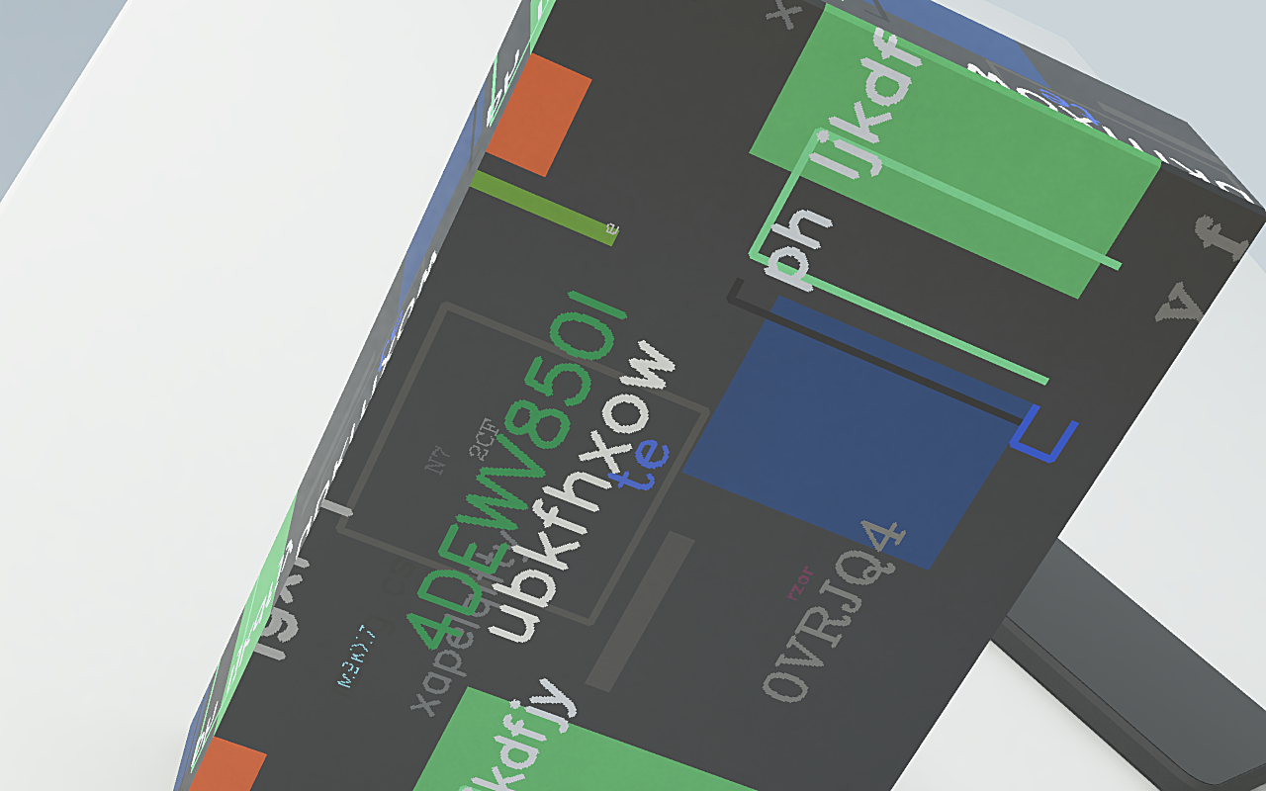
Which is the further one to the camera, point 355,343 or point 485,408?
point 355,343

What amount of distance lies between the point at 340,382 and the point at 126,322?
0.053 metres

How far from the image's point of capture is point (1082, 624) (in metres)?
0.525

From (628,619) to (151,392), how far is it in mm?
179

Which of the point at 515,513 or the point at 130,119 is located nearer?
the point at 515,513

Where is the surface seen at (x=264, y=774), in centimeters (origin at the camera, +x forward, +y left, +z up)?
(29.7, 5.6, -5.8)

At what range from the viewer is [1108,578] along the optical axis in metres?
0.583

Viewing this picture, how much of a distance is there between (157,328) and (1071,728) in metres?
0.245

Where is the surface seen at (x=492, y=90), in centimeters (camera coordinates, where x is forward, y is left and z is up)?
(27.3, 2.0, 4.3)

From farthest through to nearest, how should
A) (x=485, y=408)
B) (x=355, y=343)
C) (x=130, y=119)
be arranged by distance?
(x=130, y=119) → (x=355, y=343) → (x=485, y=408)

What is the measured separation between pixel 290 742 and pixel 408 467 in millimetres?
51

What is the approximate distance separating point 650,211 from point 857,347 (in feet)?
0.116

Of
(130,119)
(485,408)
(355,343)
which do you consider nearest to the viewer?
(485,408)

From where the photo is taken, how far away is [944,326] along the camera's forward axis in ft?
0.877

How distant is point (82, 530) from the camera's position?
373 millimetres

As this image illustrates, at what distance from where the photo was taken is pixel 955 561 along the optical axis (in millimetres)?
285

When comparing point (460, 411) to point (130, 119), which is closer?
point (460, 411)

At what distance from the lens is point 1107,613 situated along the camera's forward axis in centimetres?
53.9

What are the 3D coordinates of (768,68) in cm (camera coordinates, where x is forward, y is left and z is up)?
(24.9, -1.7, 4.2)

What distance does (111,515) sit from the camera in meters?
0.381

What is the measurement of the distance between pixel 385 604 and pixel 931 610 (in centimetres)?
8.1

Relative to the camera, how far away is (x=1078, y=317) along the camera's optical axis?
268mm

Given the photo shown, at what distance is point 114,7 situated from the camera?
331.8 centimetres
